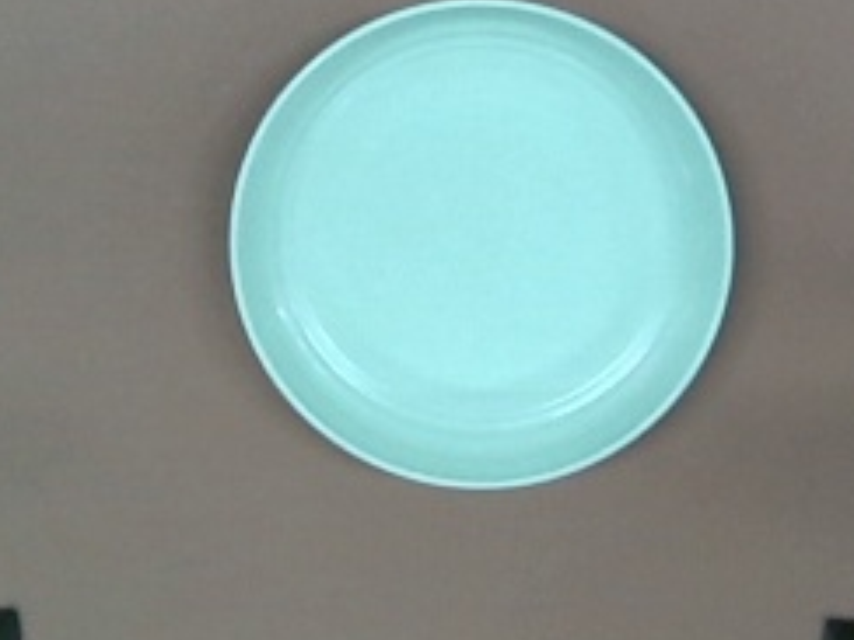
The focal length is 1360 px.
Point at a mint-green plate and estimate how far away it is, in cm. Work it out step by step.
Pixel: (481, 194)
Endpoints: (232, 244), (733, 244)
Size in the image = 733 - 232 = 501 px
True size: about 19.9 cm
Depth = focal length * true size / size in the image = 1360 * 19.9 / 501 = 54.0 cm
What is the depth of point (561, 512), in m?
0.58
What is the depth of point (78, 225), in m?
0.56
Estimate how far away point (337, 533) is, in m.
0.58
